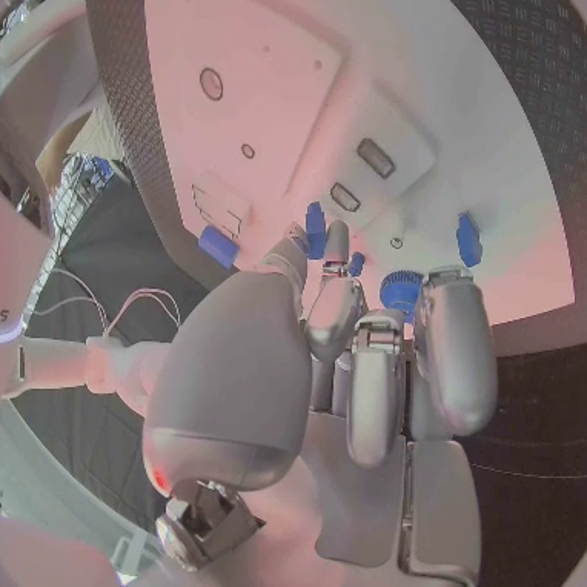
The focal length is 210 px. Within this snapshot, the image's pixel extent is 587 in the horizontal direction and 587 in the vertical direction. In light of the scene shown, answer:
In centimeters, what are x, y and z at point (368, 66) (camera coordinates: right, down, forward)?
(3.9, -9.5, 7.9)

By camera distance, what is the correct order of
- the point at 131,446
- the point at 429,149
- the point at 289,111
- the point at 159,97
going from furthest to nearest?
the point at 131,446 → the point at 159,97 → the point at 289,111 → the point at 429,149

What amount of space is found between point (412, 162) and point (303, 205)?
0.323 ft

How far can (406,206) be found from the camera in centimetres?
12.9

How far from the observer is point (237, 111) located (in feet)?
0.424

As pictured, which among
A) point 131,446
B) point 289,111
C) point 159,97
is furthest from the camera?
point 131,446

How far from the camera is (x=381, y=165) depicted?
111 mm

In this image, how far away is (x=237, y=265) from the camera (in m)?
0.376

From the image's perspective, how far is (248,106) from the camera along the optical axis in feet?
0.403

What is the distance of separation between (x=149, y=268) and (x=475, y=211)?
1263 millimetres

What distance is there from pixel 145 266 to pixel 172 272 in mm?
161

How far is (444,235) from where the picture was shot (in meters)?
0.127

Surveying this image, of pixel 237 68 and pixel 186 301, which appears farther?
pixel 186 301

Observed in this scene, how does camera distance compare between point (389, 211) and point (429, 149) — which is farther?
point (389, 211)

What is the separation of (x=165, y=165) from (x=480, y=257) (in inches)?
13.92

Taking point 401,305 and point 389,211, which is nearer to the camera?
point 389,211

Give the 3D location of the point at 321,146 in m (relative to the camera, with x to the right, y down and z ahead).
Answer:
(0.020, -0.081, 0.129)

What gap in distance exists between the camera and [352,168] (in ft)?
0.404

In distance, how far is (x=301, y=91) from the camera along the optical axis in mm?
100

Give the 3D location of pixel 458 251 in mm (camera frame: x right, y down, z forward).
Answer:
(129, -26, 130)

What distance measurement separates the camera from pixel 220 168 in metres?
0.194

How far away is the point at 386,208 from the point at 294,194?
7.9 centimetres

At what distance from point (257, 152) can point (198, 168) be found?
0.101 meters
